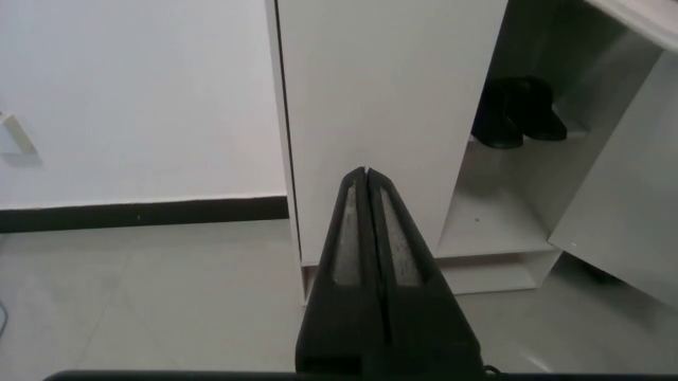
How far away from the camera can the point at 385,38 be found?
0.386m

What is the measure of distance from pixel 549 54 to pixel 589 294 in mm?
528

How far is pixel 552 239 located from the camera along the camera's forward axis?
0.669 m

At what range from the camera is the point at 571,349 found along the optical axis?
0.677 m

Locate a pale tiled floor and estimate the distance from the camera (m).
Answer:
(159, 296), 0.752 m

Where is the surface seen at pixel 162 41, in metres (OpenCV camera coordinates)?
(-0.316, -0.279, 0.630)

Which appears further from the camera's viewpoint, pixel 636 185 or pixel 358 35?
pixel 636 185

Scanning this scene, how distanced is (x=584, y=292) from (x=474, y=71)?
0.637 m

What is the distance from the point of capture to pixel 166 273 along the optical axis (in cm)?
79.4

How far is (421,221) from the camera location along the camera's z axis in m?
0.586

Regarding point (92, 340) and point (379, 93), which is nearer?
point (379, 93)

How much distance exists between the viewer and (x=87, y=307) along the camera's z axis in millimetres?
736

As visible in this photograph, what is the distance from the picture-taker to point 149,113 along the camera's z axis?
2.348ft

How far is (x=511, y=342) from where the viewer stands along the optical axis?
688 mm

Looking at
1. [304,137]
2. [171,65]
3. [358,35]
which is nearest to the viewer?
[358,35]

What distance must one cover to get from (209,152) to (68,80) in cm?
28.3

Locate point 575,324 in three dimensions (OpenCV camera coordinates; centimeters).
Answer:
(49.8, 26.9, 71.8)

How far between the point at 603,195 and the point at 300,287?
1.806ft
